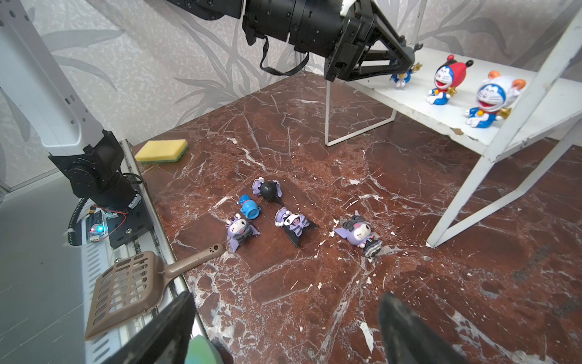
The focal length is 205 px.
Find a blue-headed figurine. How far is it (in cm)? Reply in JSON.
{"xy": [250, 209], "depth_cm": 36.2}
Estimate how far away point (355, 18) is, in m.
0.211
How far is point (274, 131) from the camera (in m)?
0.576
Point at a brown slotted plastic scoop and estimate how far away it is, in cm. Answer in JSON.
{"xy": [126, 290], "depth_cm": 29.0}
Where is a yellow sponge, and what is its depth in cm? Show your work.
Pixel: (162, 150)
Edges: (137, 152), (186, 150)
Size in pixels = sqrt((186 - 137)^2 + (152 - 150)^2) = 49 px
True size ≈ 13.0 cm
Depth = focal length * true size / size in pixels = 205 * 13.0 / 49 = 54.4 cm
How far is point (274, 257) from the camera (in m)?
0.323
